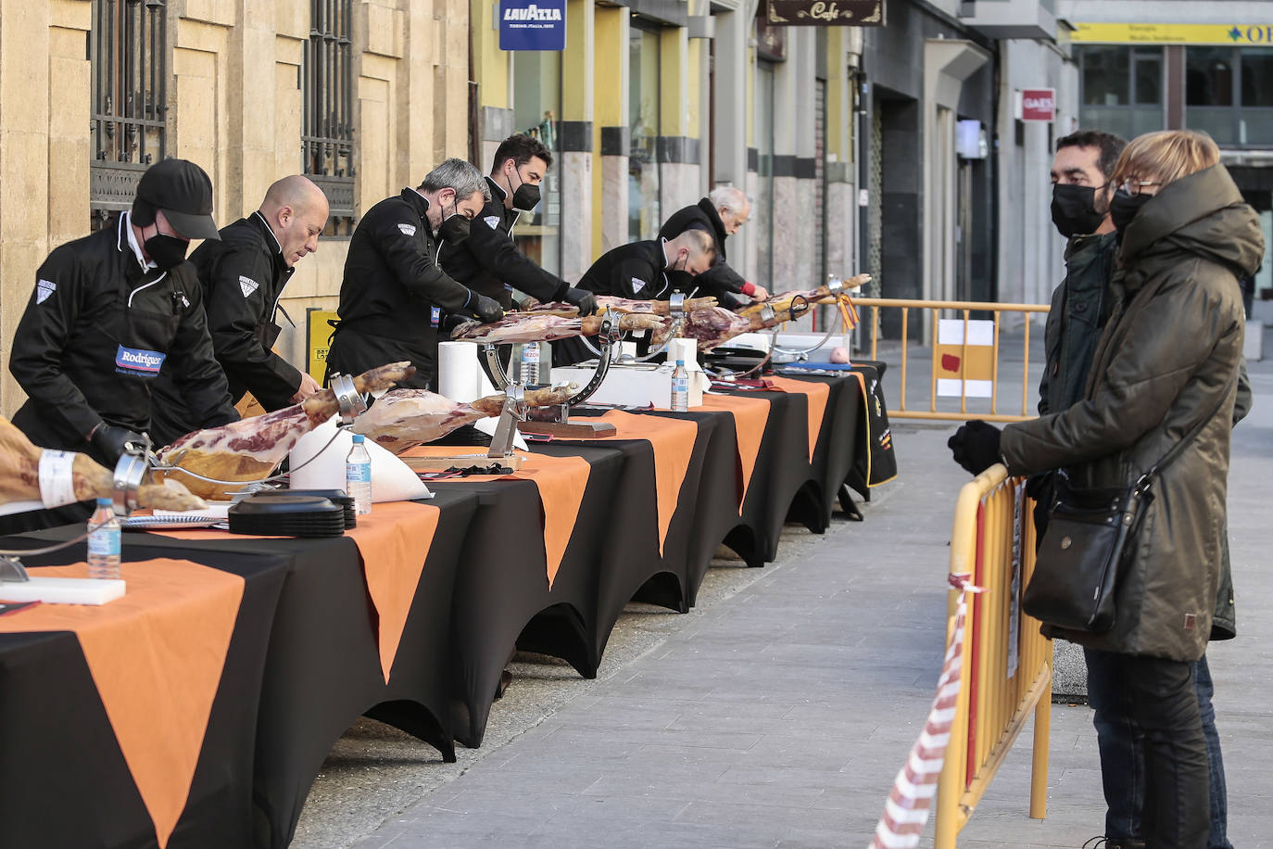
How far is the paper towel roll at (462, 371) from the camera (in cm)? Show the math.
Endpoints: (459, 341), (459, 401)
True size ≈ 22.6 cm
Apparent size = 401 - 341 = 60 px
Focal length ≈ 3450 px
Depth = focal length * true size / apparent size = 3450 * 22.6 / 60 = 1299.5 cm
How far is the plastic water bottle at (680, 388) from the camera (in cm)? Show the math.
Endpoints: (680, 359), (679, 412)
True size ≈ 24.3 cm
Apparent size = sqrt((680 - 679)^2 + (412 - 359)^2) = 53 px
Depth = focal length * true size / apparent size = 3450 * 24.3 / 53 = 1581.8 cm
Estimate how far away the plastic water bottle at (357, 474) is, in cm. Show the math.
Endpoints: (358, 433), (358, 515)
True size ≈ 22.8 cm
Apparent size = 515 - 433 = 82 px
Depth = focal length * true size / apparent size = 3450 * 22.8 / 82 = 959.3 cm
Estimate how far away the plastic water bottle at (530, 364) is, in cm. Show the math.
Endpoints: (531, 342), (529, 387)
True size ≈ 18.2 cm
Apparent size = sqrt((531 - 529)^2 + (387 - 342)^2) = 45 px
Depth = focal length * true size / apparent size = 3450 * 18.2 / 45 = 1395.3 cm
